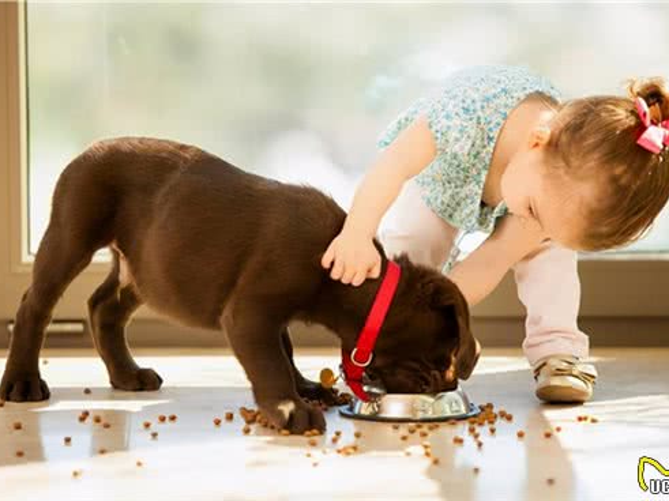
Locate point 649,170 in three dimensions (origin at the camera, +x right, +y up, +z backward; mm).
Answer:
(580, 147, -4552)

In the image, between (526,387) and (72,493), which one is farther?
(526,387)

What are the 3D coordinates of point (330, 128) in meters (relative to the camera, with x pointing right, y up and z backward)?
(-0.01, 0.37, -7.40)

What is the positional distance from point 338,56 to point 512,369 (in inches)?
57.7

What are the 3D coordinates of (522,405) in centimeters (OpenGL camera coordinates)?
(39, -32, -516)

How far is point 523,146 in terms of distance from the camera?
16.5 feet

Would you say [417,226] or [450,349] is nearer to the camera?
[450,349]

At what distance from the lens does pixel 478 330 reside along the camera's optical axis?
7.31 metres

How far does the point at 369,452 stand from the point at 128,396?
1335 mm

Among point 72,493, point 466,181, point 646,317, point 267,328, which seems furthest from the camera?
point 646,317

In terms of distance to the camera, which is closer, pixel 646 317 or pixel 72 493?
pixel 72 493

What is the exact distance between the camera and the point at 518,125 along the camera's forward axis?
17.5 feet

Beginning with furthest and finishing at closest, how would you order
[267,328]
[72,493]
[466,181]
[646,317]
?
[646,317] > [466,181] > [267,328] > [72,493]

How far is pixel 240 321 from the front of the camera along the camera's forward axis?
4579 mm

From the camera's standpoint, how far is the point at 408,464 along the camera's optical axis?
12.7 feet

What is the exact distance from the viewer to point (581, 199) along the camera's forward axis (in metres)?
4.61

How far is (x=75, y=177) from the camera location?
17.0ft

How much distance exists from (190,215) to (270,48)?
8.25 feet

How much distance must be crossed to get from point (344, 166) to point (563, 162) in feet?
9.16

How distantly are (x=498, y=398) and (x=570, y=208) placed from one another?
82cm

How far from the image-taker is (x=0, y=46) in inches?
282

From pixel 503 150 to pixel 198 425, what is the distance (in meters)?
1.12

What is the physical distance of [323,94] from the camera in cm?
740
